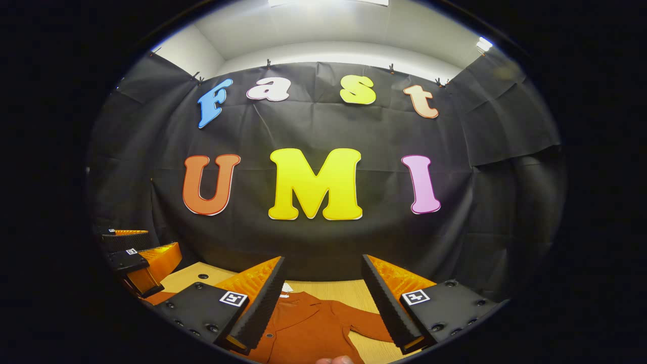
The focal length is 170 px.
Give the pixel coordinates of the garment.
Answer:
[308, 328]

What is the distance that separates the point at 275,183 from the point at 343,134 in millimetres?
367

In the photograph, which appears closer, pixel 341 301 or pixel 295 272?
pixel 341 301

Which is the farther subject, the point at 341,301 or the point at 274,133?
the point at 274,133

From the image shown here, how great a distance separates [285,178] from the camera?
608mm

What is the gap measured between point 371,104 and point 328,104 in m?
0.226

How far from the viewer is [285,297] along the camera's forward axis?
462mm

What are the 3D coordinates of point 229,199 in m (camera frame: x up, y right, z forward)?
(-0.061, -0.391, 0.586)

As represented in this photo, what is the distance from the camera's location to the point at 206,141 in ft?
1.972

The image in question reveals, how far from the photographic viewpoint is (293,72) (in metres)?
0.710

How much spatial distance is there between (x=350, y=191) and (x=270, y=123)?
19.06 inches

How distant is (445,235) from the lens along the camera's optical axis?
619mm

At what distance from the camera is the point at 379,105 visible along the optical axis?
716 millimetres

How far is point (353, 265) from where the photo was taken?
0.612m

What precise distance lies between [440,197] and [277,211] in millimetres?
732

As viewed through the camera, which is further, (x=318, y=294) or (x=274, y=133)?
(x=274, y=133)

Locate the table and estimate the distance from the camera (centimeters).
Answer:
[333, 289], 53.9 centimeters

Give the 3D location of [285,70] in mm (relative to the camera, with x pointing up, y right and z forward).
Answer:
(788, -232, 702)

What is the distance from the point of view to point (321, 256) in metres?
0.598
